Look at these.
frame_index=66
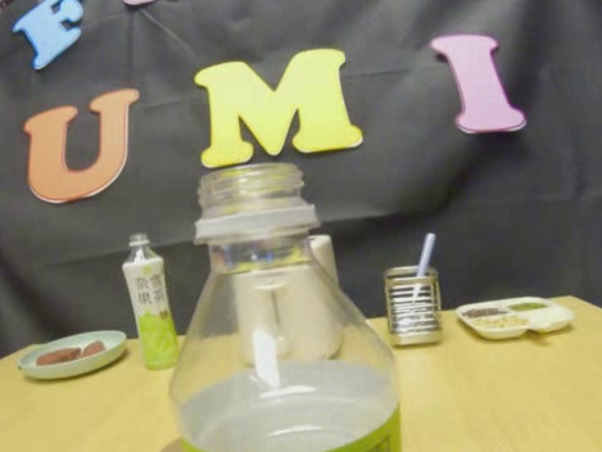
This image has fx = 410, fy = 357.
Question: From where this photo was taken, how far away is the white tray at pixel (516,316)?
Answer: 0.524 meters.

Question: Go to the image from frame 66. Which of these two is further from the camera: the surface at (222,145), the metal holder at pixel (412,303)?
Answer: The surface at (222,145).

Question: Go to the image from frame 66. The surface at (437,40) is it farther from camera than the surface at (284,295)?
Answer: Yes.

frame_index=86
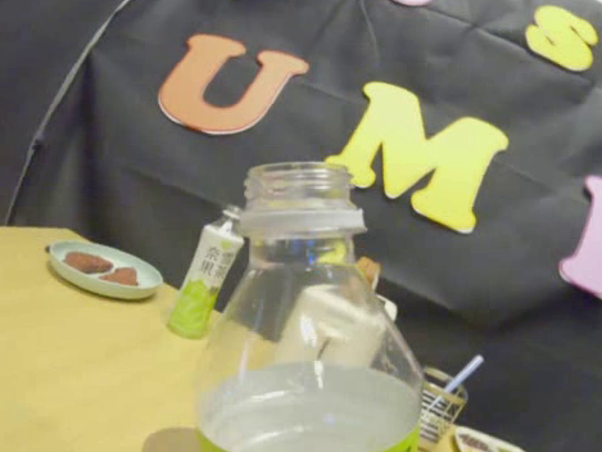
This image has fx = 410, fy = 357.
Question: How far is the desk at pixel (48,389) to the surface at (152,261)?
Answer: 0.563 meters.

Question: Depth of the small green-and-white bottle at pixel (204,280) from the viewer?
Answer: 0.580 meters.

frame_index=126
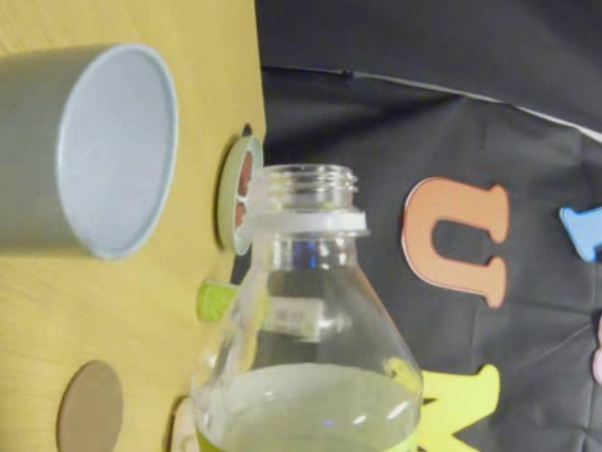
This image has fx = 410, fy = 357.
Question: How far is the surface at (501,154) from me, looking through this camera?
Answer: 1.009 meters.

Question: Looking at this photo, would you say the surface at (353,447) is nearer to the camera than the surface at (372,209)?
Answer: Yes.

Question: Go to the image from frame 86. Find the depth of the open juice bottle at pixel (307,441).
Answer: 0.080 meters.

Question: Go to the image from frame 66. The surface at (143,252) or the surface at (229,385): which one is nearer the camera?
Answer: The surface at (229,385).

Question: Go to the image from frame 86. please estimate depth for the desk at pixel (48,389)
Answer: 0.308 meters.

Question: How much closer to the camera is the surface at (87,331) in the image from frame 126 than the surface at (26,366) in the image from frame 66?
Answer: 0.266 meters.

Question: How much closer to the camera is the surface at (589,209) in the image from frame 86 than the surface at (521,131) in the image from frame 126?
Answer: 0.309 meters.

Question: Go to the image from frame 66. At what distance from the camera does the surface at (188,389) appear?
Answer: 0.097 meters.

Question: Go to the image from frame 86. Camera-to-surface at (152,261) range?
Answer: 0.858 meters.

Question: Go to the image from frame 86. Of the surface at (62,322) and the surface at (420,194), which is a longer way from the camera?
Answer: The surface at (420,194).

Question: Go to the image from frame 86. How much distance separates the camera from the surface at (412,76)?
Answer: 0.882 meters.

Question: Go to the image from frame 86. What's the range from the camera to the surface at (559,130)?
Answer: 0.800 meters.

